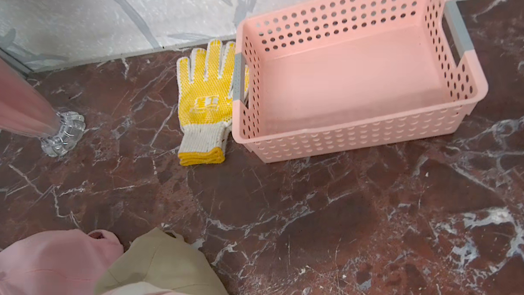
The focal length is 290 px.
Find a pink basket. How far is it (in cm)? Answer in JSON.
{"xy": [359, 74], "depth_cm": 45.5}
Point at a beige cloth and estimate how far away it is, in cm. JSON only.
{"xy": [160, 261], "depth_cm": 33.1}
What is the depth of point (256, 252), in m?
0.390
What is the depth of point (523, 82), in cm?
38.9
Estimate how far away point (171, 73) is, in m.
0.575
